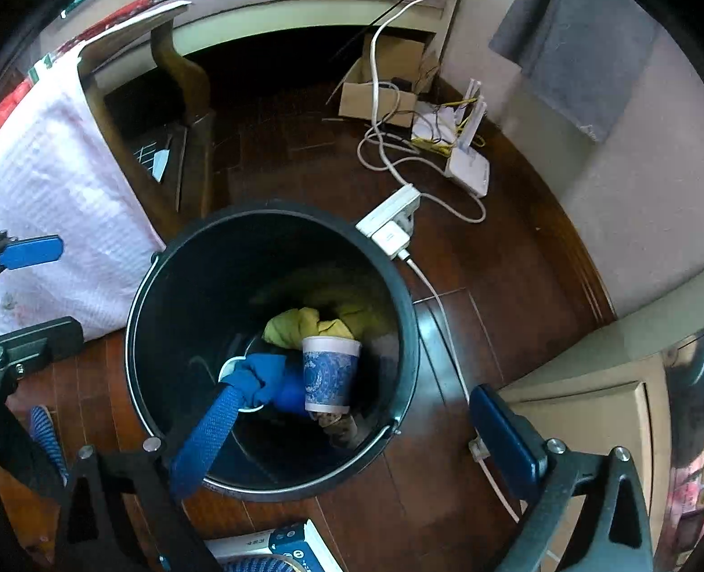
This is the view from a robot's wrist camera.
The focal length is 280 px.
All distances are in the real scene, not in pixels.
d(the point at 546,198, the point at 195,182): 0.79m
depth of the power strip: 0.46m
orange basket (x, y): not visible
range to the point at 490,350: 0.44m
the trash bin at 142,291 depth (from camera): 0.20m
